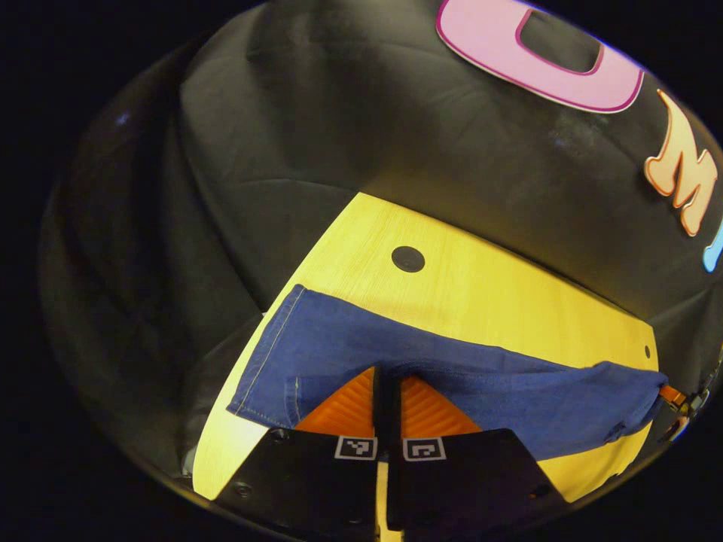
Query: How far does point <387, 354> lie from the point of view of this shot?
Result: ~24.4 cm.
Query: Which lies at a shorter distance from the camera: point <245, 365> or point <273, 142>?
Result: Point <245, 365>.
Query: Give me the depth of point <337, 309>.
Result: ~27.4 cm.
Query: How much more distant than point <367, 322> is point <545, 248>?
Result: ~6.7 cm.
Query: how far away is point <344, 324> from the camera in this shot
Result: ~26.3 cm.
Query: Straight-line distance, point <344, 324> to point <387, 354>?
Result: ~6.1 cm.
